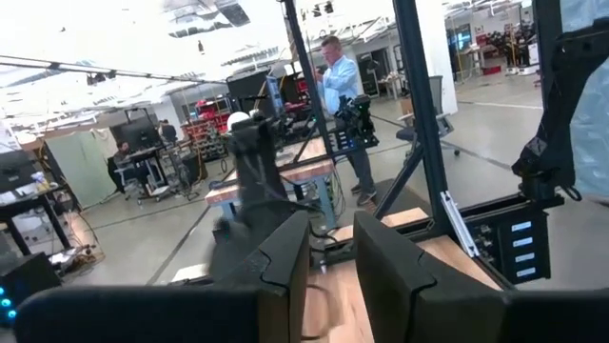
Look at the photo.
Q: camera to the spot at x=408, y=48 distance pls
A rough figure will do.
A: Roughly 0.67m.
Q: depth of the spot at x=381, y=297
A rough figure will do.
A: Roughly 0.08m.
Q: Camera distance of the spot at x=351, y=42? A rough figure will do.
A: Roughly 5.30m.
